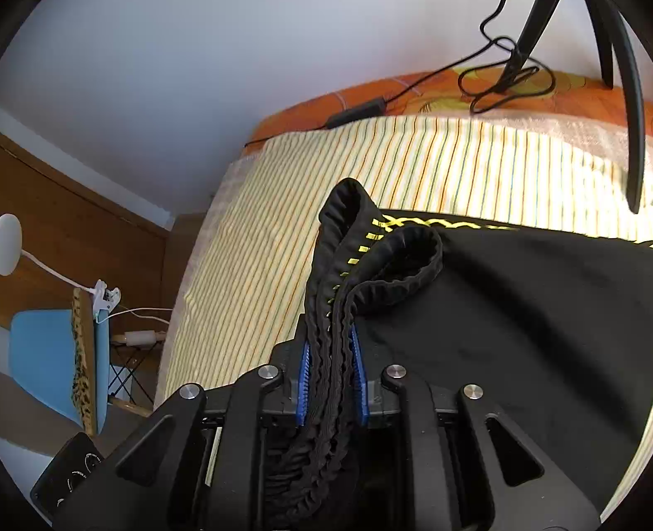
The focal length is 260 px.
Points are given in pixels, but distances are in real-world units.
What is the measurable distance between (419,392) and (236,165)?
1.103 feet

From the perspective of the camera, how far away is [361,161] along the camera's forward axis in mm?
180

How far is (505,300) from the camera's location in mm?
104

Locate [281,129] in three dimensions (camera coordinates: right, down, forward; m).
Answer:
(-0.057, -0.173, 0.291)

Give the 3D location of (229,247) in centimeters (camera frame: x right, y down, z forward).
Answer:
(-9.7, -1.8, 24.4)

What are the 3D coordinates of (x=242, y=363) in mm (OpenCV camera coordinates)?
(-66, 78, 186)

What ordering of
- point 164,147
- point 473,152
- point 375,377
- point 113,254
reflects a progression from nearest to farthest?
point 375,377, point 473,152, point 164,147, point 113,254

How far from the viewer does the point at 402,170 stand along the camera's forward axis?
15.7 centimetres

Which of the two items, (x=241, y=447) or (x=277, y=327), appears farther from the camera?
(x=277, y=327)

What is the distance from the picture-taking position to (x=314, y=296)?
11.1cm

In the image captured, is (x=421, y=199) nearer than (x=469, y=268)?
No

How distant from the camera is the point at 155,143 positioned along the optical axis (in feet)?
1.546

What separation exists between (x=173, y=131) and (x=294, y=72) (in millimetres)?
334

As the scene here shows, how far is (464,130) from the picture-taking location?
0.137 metres

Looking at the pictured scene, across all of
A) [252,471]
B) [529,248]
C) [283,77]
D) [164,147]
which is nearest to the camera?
[252,471]

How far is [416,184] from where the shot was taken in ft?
0.488

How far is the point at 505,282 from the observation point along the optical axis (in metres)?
0.103

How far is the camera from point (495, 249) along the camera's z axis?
0.108m

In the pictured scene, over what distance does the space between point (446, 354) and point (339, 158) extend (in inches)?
6.38

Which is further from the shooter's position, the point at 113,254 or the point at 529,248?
the point at 113,254

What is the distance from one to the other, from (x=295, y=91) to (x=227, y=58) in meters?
0.103

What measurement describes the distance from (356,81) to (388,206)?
0.186m

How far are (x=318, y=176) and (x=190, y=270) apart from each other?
0.643 feet
